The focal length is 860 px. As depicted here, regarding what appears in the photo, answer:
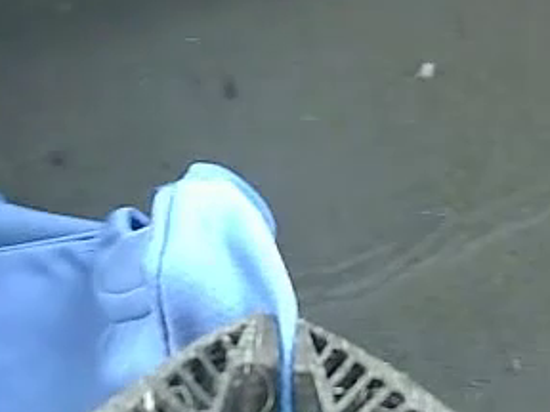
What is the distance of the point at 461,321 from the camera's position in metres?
0.37

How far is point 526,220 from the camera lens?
1.262ft

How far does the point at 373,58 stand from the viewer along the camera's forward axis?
39.6 centimetres

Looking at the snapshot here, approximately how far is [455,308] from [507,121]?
9.4 cm

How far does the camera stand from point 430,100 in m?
0.40

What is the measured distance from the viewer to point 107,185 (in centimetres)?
35.7

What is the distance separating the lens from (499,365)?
1.190 feet

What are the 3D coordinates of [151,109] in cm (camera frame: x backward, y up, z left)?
(-37.0, 4.1, 5.2)

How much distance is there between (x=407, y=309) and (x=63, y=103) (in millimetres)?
167

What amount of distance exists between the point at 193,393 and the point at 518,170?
304 mm

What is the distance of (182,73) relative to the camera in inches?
14.87

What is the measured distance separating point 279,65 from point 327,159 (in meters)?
0.05

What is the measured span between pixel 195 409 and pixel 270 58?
28.8 centimetres

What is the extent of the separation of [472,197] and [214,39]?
135 mm

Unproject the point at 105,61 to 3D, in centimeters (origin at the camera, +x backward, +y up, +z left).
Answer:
(-37.3, 6.2, 7.2)

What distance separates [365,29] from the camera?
15.74 inches

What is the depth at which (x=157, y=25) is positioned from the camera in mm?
382

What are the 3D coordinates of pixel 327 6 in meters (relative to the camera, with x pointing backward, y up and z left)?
(-0.400, 0.092, -0.024)
